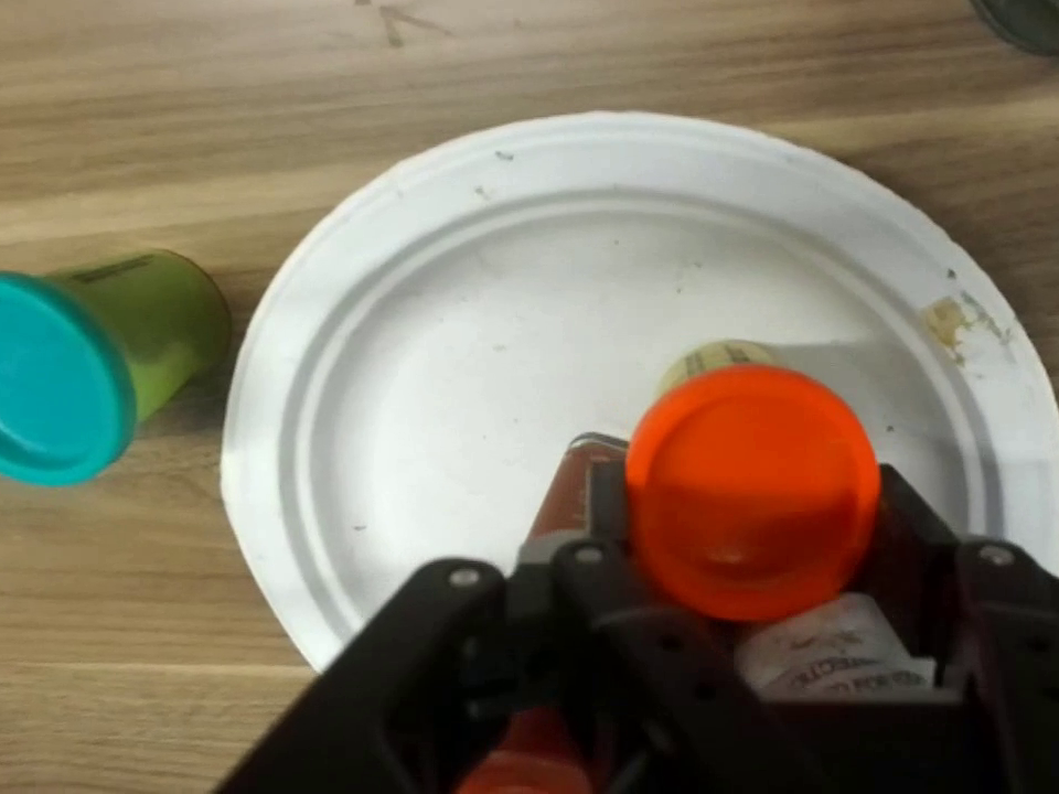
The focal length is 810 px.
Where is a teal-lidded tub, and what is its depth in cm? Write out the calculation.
Location: (31, 376)
Edges: (62, 272), (89, 478)
Span in pixels = √((89 - 62)² + (478 - 272)²) = 208 px
Physical span ≈ 4.8 cm
Distance from the camera = focal length · physical span / span in pixels = 810 · 4.8 / 208 = 18.7 cm
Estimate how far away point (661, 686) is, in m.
0.088
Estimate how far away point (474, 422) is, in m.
0.226
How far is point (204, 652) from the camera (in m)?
0.285
